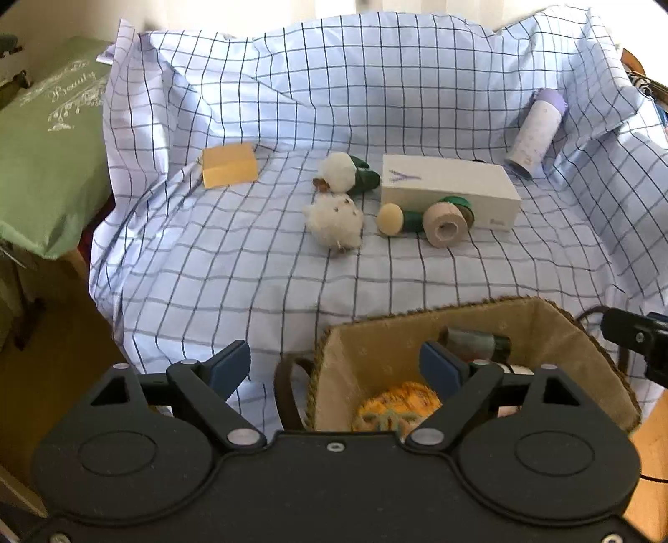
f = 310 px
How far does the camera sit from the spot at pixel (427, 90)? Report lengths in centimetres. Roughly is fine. 47 cm.
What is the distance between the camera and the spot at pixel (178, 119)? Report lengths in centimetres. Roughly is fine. 45 cm.
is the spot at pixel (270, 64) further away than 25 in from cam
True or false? False.
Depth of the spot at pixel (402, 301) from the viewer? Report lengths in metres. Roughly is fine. 0.29 m.
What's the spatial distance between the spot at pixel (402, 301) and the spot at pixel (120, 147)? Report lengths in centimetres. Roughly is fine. 40 cm.
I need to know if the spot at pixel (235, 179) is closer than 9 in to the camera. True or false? False.
